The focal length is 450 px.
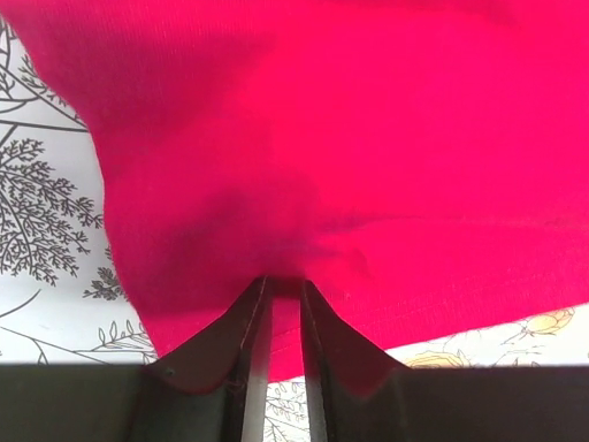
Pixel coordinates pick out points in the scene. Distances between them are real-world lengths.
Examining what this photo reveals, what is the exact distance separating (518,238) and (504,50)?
6.5 centimetres

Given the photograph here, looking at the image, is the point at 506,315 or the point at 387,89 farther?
the point at 506,315

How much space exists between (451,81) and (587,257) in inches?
3.53

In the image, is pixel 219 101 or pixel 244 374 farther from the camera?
pixel 219 101

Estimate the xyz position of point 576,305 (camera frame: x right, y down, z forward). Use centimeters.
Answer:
(10.9, 3.3, 17.3)

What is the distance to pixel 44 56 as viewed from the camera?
0.104 meters

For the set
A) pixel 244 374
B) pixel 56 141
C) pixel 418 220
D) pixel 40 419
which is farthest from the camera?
pixel 418 220

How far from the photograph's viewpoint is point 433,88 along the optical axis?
0.399 feet

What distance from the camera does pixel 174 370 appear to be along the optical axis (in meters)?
0.073

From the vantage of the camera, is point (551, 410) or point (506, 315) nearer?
point (551, 410)

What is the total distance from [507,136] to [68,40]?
0.119m

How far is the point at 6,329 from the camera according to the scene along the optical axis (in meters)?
0.146

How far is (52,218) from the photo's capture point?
0.127 meters

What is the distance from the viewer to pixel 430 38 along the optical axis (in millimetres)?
114

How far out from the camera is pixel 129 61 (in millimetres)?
107

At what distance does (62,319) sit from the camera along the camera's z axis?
0.147 meters

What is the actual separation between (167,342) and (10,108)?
0.288 feet

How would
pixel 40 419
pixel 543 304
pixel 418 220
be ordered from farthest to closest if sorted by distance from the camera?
pixel 543 304, pixel 418 220, pixel 40 419

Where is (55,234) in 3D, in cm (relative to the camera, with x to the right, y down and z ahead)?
(-7.0, 0.4, 13.0)

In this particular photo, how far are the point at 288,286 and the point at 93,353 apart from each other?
0.242 feet

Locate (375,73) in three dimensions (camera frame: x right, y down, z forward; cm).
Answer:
(2.1, -3.8, 11.7)

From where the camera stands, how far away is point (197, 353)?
8.3cm

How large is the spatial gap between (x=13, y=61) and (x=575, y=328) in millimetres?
213
